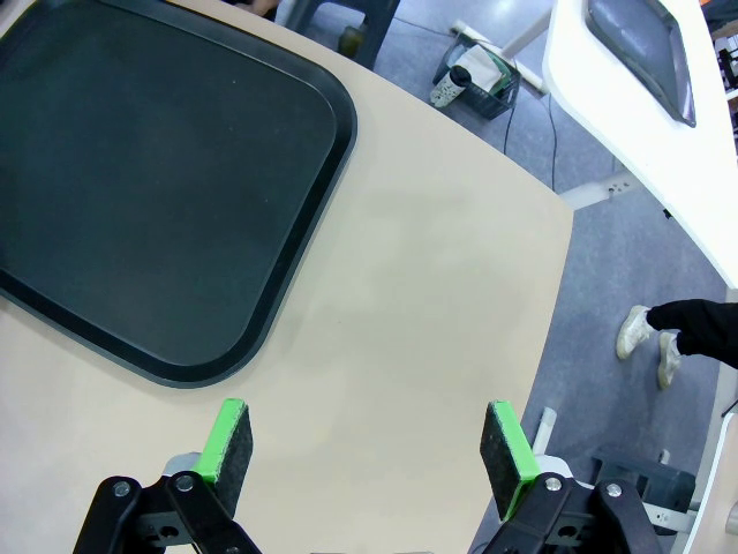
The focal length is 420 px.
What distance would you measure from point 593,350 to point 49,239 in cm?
174.6

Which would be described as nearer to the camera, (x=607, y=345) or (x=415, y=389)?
(x=415, y=389)

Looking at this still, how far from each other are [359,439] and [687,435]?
2.453 m

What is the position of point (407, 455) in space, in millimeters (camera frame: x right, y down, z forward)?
(29, 133, 310)

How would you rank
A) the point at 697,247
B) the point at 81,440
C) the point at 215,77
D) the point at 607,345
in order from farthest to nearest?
1. the point at 697,247
2. the point at 607,345
3. the point at 215,77
4. the point at 81,440

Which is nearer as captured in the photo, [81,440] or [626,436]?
[81,440]

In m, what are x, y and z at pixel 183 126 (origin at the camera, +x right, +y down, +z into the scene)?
(-0.140, -0.120, 0.274)

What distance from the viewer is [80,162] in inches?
9.61

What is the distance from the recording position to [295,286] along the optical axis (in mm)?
296

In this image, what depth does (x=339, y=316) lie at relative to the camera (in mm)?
304

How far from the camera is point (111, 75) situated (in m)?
0.255

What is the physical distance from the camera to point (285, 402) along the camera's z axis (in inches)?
11.18

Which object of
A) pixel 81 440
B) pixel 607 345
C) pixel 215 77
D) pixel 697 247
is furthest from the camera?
pixel 697 247

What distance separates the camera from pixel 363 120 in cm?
32.9

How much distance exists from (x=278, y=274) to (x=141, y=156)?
13.6 centimetres

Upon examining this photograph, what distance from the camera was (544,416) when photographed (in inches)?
54.24

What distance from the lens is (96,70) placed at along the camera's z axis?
0.251m

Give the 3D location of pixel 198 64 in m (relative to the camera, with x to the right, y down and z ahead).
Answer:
(-0.138, -0.179, 0.281)

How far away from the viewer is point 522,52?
1599mm

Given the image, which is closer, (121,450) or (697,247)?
(121,450)

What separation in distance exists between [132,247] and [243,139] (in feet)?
0.375

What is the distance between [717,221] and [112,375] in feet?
2.885

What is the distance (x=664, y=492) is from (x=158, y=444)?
5.886 feet
